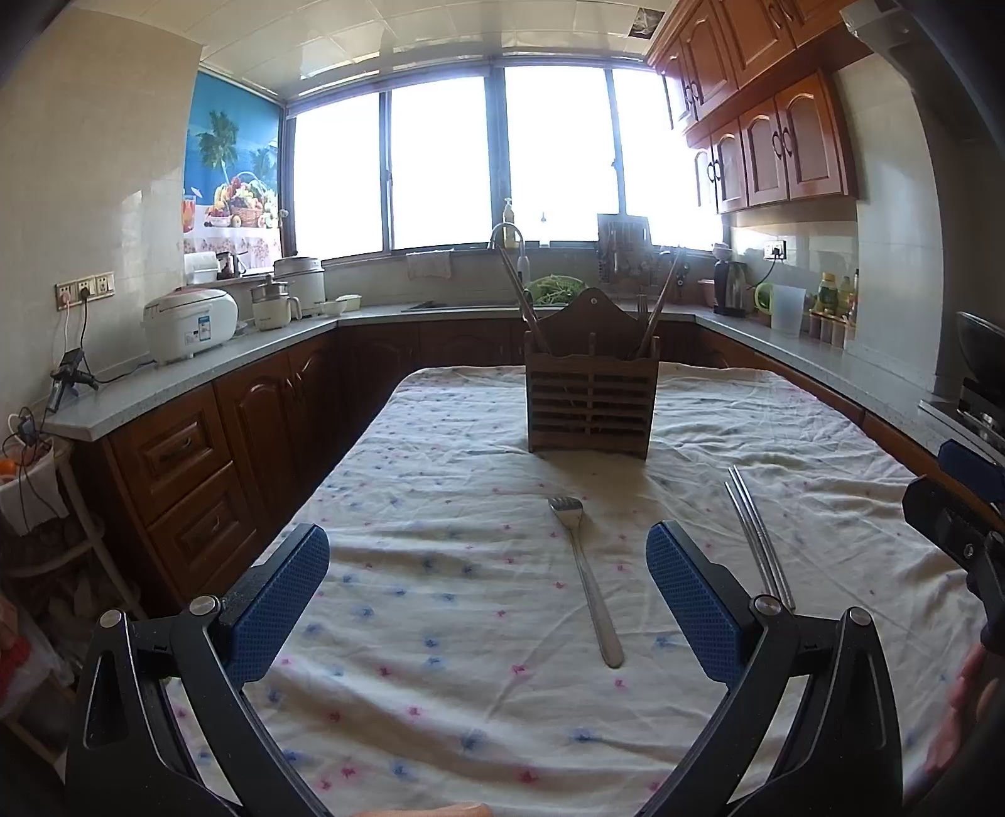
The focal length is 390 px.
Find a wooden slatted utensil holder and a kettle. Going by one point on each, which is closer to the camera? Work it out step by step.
Wooden slatted utensil holder: at (591, 398), depth ≈ 41.3 cm
Kettle: at (730, 282), depth ≈ 126.7 cm
Compare the depths: 41.3 < 126.7
Closer: wooden slatted utensil holder
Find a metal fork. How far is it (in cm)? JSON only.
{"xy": [566, 509], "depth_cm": 32.3}
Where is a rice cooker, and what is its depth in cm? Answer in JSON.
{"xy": [186, 322], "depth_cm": 91.7}
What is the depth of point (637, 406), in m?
0.404
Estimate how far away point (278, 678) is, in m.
0.168
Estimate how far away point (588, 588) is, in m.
0.247
